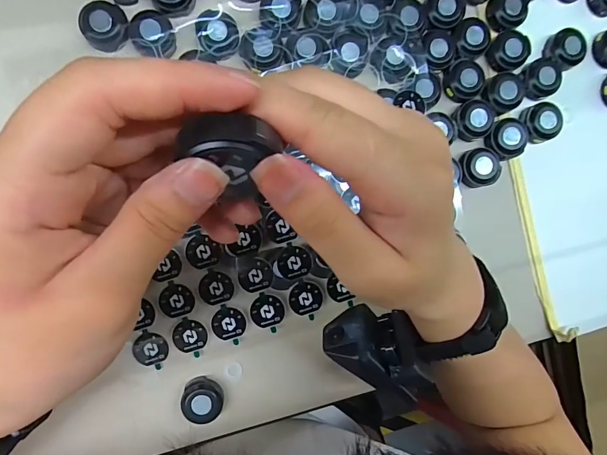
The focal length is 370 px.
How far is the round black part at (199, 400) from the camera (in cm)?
26.8
